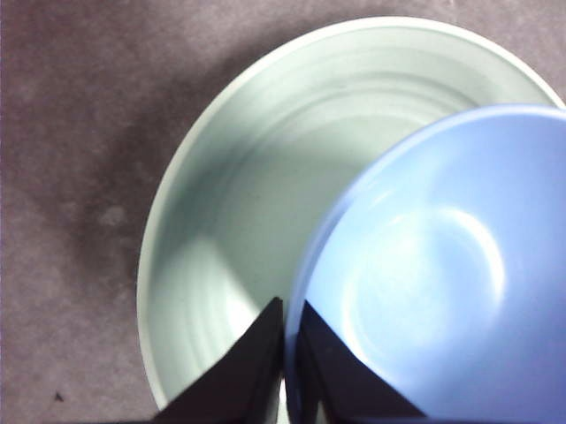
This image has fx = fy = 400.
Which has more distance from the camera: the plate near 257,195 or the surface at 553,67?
surface at 553,67
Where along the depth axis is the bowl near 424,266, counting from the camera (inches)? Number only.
6.8
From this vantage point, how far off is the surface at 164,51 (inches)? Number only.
6.1
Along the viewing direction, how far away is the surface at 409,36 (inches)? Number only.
6.3
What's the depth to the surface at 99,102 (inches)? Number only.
5.9
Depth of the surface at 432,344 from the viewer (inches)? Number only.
6.9
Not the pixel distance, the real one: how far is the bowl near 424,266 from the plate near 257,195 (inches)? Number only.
3.1
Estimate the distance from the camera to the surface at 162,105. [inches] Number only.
6.1
